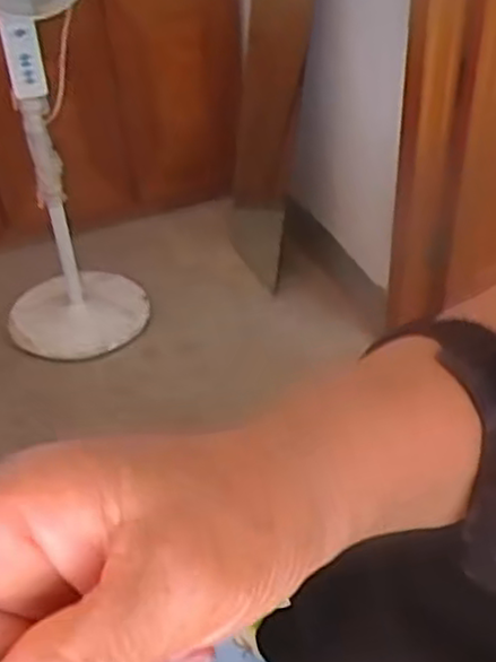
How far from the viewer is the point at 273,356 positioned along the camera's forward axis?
203.2 centimetres

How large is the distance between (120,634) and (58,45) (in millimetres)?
1803

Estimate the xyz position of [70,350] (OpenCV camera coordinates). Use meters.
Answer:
(-0.460, 0.064, 2.154)

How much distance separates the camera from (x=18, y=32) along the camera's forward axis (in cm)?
168.2

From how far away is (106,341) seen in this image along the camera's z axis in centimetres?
218.6

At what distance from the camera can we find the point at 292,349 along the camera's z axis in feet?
6.750

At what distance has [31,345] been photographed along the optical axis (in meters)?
2.132

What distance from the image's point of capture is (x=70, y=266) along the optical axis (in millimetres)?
2215

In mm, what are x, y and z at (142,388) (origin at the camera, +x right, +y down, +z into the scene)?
(-247, 146, 1932)

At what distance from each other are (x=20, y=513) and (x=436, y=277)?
2136 mm

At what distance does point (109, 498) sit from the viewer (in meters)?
0.176

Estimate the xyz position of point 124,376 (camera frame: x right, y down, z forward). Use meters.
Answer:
(-0.290, 0.120, 1.942)

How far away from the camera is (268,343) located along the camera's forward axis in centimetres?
207.0

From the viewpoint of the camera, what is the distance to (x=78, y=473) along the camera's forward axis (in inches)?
6.98
